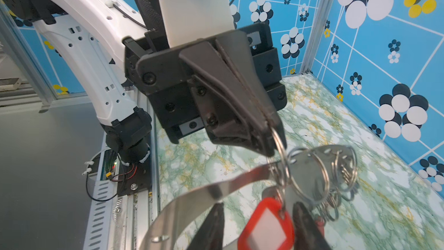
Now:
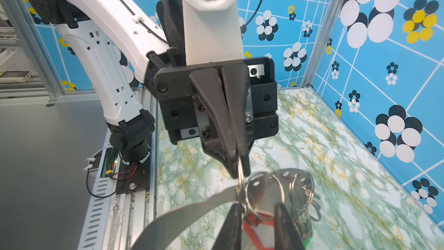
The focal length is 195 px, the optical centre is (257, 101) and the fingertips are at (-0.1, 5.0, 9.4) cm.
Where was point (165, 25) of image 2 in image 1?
[139, 1]
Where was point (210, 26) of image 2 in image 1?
out of view
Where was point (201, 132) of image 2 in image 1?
[206, 121]
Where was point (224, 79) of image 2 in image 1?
[223, 50]
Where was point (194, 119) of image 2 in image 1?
[194, 108]
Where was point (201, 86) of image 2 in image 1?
[198, 63]
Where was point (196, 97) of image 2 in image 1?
[193, 78]
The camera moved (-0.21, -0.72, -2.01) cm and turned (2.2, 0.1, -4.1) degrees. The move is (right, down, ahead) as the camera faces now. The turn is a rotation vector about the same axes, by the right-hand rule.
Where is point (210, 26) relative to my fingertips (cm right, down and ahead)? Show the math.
Match in image 1: out of view, so can't triangulate
Depth ≈ 15.1 cm
Right of the camera ≈ -3.6 cm
Down from the camera ≈ -5.5 cm
Offset = (right, down, depth) − fingertips = (-3.6, -5.5, 15.1) − (-0.1, 5.0, 9.4) = (-3.5, -10.5, 5.7) cm
Between the fingers? no
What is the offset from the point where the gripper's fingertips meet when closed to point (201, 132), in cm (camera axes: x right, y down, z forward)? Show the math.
Match in image 1: (206, 121)
Lens distortion: small
With the camera's turn undone = (206, 121) rotated by (-2.2, -0.1, 4.1) degrees = (204, 125)
Shift in y = 125 − 132 = -7 px, too small to triangulate
Depth ≈ 16.2 cm
Right of the camera ≈ -4.7 cm
Down from the camera ≈ 2.4 cm
Offset = (right, down, depth) − fingertips = (-4.7, 2.4, 16.2) − (-0.1, 5.0, 9.4) = (-4.6, -2.6, 6.8) cm
Between the fingers? no
